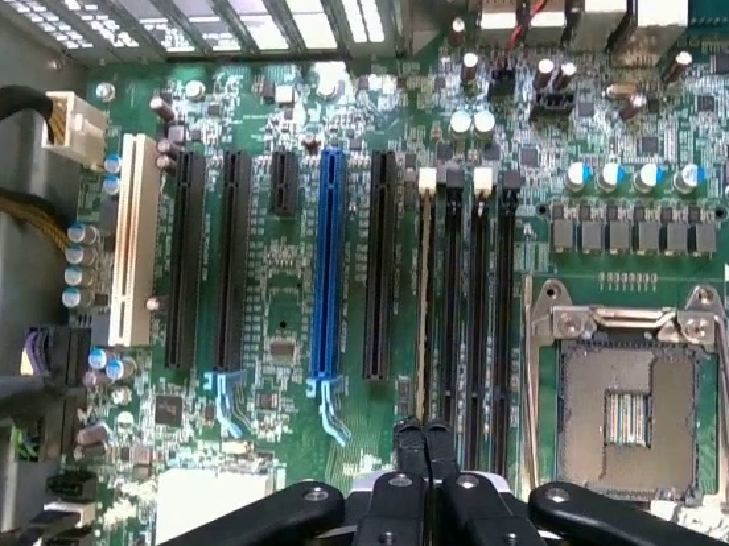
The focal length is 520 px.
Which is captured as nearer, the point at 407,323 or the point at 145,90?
the point at 407,323

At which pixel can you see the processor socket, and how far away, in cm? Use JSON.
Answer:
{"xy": [627, 409], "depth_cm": 18.9}

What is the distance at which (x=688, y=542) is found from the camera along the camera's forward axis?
0.08 metres

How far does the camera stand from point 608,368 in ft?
0.63

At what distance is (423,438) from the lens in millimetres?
141

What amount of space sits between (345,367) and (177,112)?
0.432ft

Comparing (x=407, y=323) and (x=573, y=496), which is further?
(x=407, y=323)

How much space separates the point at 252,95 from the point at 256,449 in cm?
14.8

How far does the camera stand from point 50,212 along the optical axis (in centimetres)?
21.9

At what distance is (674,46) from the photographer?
0.662 ft

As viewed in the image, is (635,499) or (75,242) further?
(75,242)

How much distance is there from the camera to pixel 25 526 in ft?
0.65

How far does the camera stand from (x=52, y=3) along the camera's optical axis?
0.19 m

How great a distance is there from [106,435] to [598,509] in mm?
199

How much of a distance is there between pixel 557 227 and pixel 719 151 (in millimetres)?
70

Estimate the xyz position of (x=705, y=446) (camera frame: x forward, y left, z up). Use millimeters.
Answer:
(184, -127, -64)

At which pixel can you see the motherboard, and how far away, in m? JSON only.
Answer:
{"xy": [291, 301], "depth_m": 0.214}

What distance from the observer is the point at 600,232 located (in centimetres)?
19.2

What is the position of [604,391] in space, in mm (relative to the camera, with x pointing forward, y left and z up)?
(190, -90, -44)
